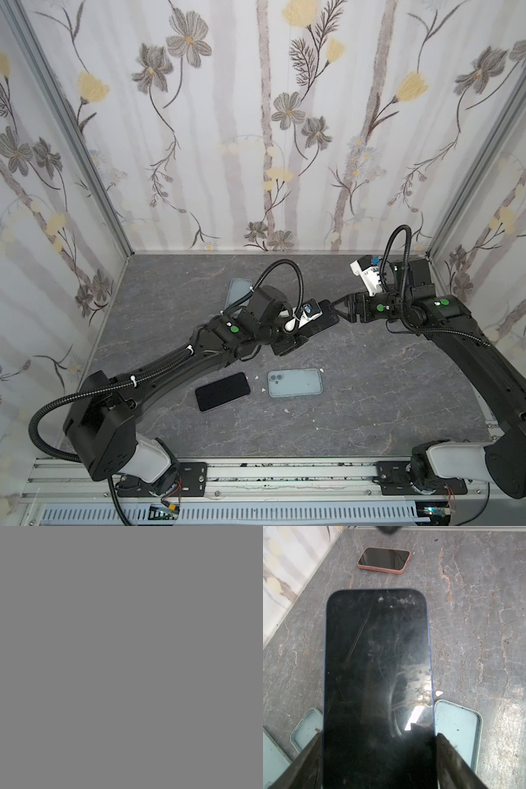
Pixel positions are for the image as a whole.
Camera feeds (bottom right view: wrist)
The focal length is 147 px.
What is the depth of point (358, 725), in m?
0.088
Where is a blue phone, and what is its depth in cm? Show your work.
Location: (376, 662)
Edges: (324, 688), (432, 688)
Span in pixels = 432 - 324 = 108 px
Real span ≈ 6.7 cm
Distance from the camera = focal length · real span / span in pixels = 147 · 6.7 / 108 = 9.1 cm
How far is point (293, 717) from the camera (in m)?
0.326
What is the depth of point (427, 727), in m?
0.087
